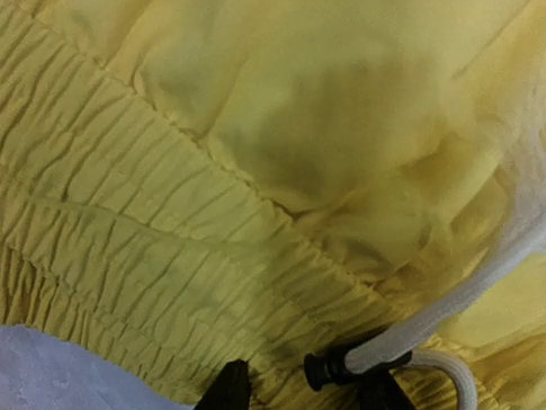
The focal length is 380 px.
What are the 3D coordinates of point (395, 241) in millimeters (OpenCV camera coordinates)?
(32, 10, 96)

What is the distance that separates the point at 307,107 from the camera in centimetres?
9.6

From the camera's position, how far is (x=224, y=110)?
0.095 meters

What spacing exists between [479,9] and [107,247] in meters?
0.121

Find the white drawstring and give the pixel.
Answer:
(531, 239)

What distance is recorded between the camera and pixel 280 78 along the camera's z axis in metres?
0.093

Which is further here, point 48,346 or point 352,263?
point 48,346

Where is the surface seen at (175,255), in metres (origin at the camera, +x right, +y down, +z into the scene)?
(-0.025, 0.013, 0.096)

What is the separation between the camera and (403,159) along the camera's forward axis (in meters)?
0.095

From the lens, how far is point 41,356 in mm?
138

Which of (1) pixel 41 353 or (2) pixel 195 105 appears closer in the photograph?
(2) pixel 195 105

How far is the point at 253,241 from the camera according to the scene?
0.097 m

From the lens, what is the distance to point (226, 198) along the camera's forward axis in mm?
96

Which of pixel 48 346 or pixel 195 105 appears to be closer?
pixel 195 105

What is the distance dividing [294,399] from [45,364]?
113 mm

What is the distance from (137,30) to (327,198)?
6.9 cm

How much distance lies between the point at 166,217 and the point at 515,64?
0.103 metres

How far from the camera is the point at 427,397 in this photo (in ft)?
0.313

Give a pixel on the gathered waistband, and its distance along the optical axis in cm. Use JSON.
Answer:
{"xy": [150, 257], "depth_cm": 9.6}
